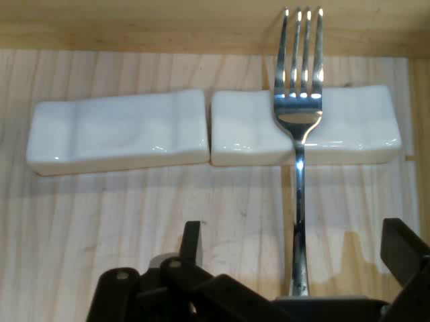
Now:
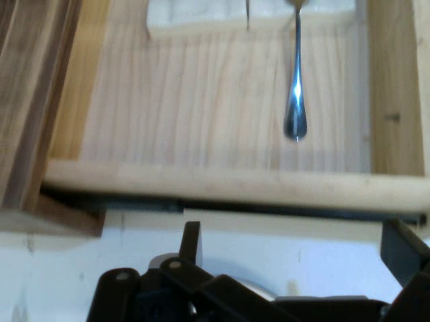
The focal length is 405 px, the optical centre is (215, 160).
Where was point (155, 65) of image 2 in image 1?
[46, 226]
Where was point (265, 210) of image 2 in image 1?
out of view
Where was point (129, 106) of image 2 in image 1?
out of view
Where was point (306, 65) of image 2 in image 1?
[313, 239]
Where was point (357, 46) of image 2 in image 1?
[401, 206]
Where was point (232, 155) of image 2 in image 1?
out of view
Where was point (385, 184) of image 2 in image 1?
out of view
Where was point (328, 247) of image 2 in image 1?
out of view
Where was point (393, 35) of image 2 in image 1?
out of view
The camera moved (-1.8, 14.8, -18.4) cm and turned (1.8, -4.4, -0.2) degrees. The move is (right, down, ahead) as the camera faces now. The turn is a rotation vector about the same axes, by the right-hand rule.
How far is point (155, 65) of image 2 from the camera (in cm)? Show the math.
Same point in image 1: (46, 226)
Lens distortion: small
Without the rotation = (46, 226) rotated by (-1.8, 4.4, 0.2) degrees = (80, 237)
Parallax in y = 237 - 65 = 172 px
Pixels from centre = 237 - 160 = 77 px
Depth = (focal length × move down - pixels from centre × move ahead) / parallax = (405 × 14.8 - 77 × (-18.4)) / 172 = (5994 - (-1416.8)) / 172 = 7410.8 / 172 = 43.1 cm
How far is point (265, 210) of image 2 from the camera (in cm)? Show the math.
Same point in image 1: out of view, so can't triangulate
Depth ≈ 31.5 cm
